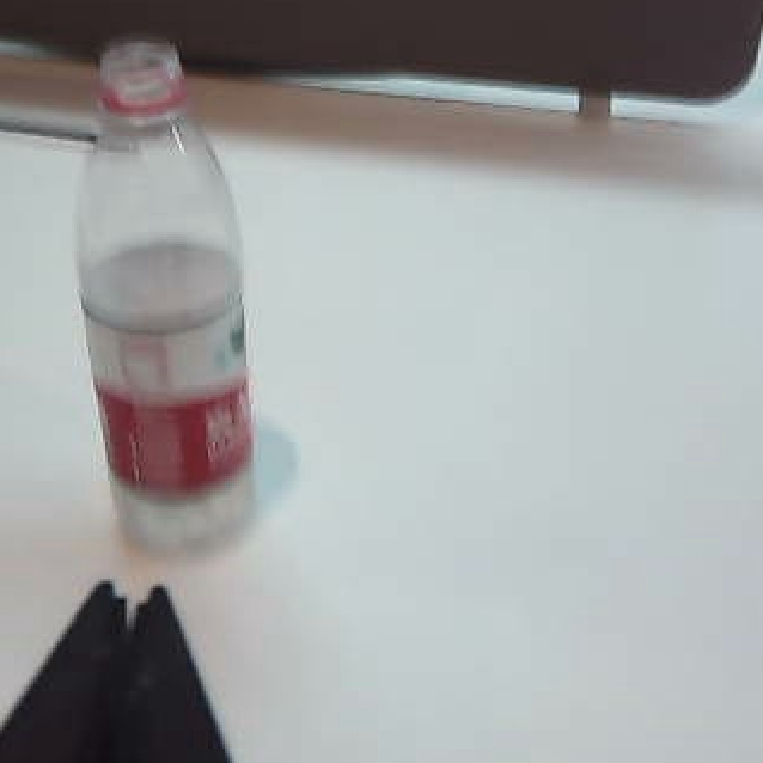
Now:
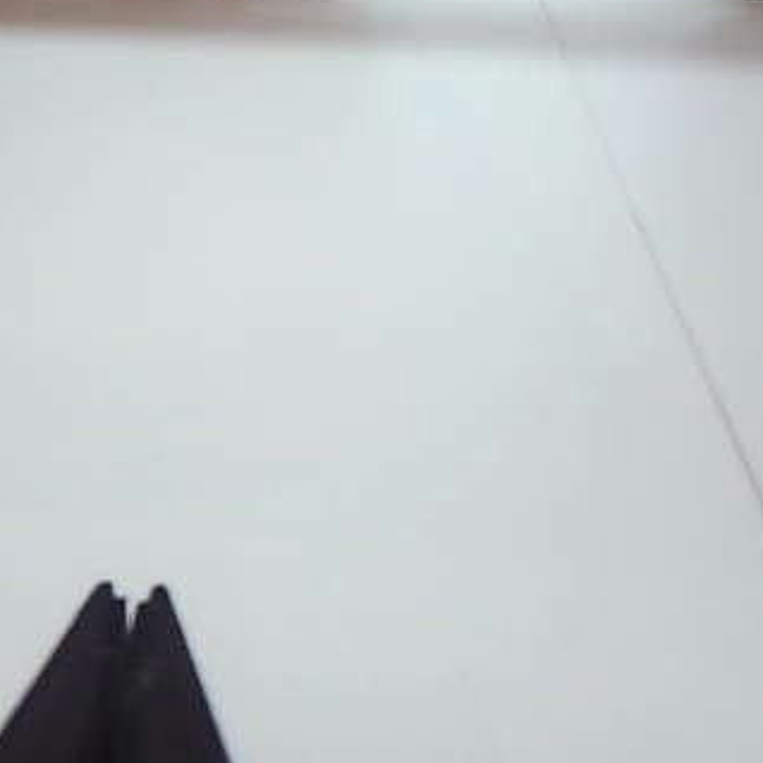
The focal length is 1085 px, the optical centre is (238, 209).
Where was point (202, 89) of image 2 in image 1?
[563, 234]
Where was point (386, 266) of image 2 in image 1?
[712, 435]
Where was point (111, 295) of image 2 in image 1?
[485, 427]
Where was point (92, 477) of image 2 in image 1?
[471, 578]
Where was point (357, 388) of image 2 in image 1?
[677, 543]
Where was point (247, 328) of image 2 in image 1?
[591, 475]
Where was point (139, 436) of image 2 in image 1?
[506, 552]
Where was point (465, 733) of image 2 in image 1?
out of view
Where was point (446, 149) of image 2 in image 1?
out of view
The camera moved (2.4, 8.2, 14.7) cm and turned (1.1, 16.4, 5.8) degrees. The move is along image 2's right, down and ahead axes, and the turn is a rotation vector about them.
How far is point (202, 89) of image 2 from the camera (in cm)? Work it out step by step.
Match in image 1: (563, 234)
Lens distortion: small
With the camera's turn undone = (563, 234) rotated by (-1.1, -16.4, -5.8) degrees = (246, 237)
Disparity in y = 237 - 89 = 148 px
Pixels from centre = 237 - 209 = 28 px
Depth = (focal length × move down - pixels from centre × move ahead) / disparity = (1085 × 8.2 - 28 × 14.7) / 148 = (8897 - 411.6) / 148 = 8485.4 / 148 = 57.3 cm
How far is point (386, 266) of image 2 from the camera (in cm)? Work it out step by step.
Match in image 1: (712, 435)
Lens distortion: small
With the camera's turn undone = (712, 435) rotated by (-1.1, -16.4, -5.8) degrees = (396, 408)
Disparity in y = 408 - 266 = 142 px
Pixels from centre = 408 - 209 = 199 px
Depth = (focal length × move down - pixels from centre × move ahead) / disparity = (1085 × 8.2 - 199 × 14.7) / 142 = (8897 - 2925.3) / 142 = 5971.7 / 142 = 42.1 cm
